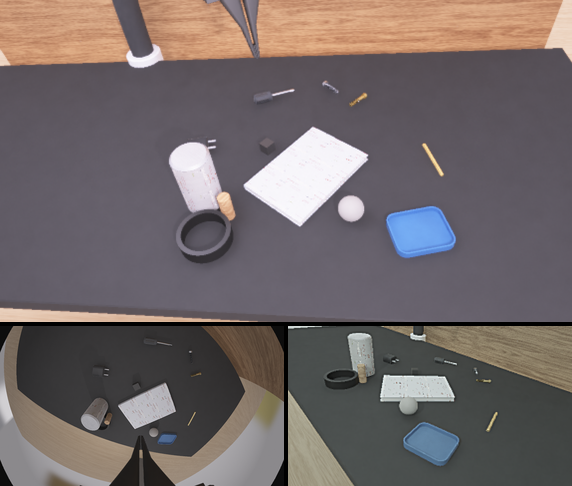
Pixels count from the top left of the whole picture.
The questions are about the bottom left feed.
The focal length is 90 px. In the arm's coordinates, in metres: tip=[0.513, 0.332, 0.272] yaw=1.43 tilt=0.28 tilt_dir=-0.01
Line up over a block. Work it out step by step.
Block: at (136, 386)
Spot straight below the gripper: (137, 390)
Error right in the image ≈ -0.003 m
Error up in the image ≈ 0.024 m
Image right, in the arm's axes = (cos(yaw), sin(yaw)) = (cos(1.43), sin(1.43)) = (0.140, 0.990)
Image up, in the arm's axes = (-sin(yaw), cos(yaw)) = (-0.990, 0.140)
Move = error right * image right + error up * image up = -0.003 * (0.140, 0.990) + 0.024 * (-0.990, 0.140) = (-0.024, 0.000) m
Target = tip + move = (0.513, 0.332) + (-0.024, 0.000) = (0.489, 0.332) m
Length of the move = sqrt((-0.024)^2 + 0.000^2) = 0.024 m
Lined up to begin with (within 0.02 m)? 0.024 >= 0.02, so no
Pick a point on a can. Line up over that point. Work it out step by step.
Can: at (95, 414)
Spot straight below the gripper: (137, 390)
Error right in the image ≈ -0.130 m
Error up in the image ≈ -0.028 m
Image right, in the arm's axes = (cos(yaw), sin(yaw)) = (cos(1.43), sin(1.43)) = (0.140, 0.990)
Image up, in the arm's axes = (-sin(yaw), cos(yaw)) = (-0.990, 0.140)
Move = error right * image right + error up * image up = -0.130 * (0.140, 0.990) + (-0.028) * (-0.990, 0.140) = (0.010, -0.133) m
Target = tip + move = (0.513, 0.332) + (0.010, -0.133) = (0.523, 0.199) m
Length of the move = sqrt(0.010^2 + (-0.133)^2) = 0.133 m
Lined up to begin with (within 0.02 m)? 0.133 >= 0.02, so no
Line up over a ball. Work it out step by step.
Ball: at (153, 432)
Spot straight below the gripper: (137, 390)
Error right in the image ≈ 0.065 m
Error up in the image ≈ -0.182 m
Image right, in the arm's axes = (cos(yaw), sin(yaw)) = (cos(1.43), sin(1.43)) = (0.140, 0.990)
Image up, in the arm's axes = (-sin(yaw), cos(yaw)) = (-0.990, 0.140)
Move = error right * image right + error up * image up = 0.065 * (0.140, 0.990) + (-0.182) * (-0.990, 0.140) = (0.189, 0.039) m
Target = tip + move = (0.513, 0.332) + (0.189, 0.039) = (0.702, 0.371) m
Length of the move = sqrt(0.189^2 + 0.039^2) = 0.193 m
Lined up to begin with (within 0.02 m)? 0.193 >= 0.02, so no
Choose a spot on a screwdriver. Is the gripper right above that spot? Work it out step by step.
Screwdriver: at (153, 341)
Spot straight below the gripper: (137, 390)
Error right in the image ≈ 0.051 m
Error up in the image ≈ 0.173 m
Image right, in the arm's axes = (cos(yaw), sin(yaw)) = (cos(1.43), sin(1.43)) = (0.140, 0.990)
Image up, in the arm's axes = (-sin(yaw), cos(yaw)) = (-0.990, 0.140)
Move = error right * image right + error up * image up = 0.051 * (0.140, 0.990) + 0.173 * (-0.990, 0.140) = (-0.164, 0.075) m
Target = tip + move = (0.513, 0.332) + (-0.164, 0.075) = (0.349, 0.407) m
Length of the move = sqrt((-0.164)^2 + 0.075^2) = 0.180 m
Lined up (within 0.02 m)? 0.180 >= 0.02, so no
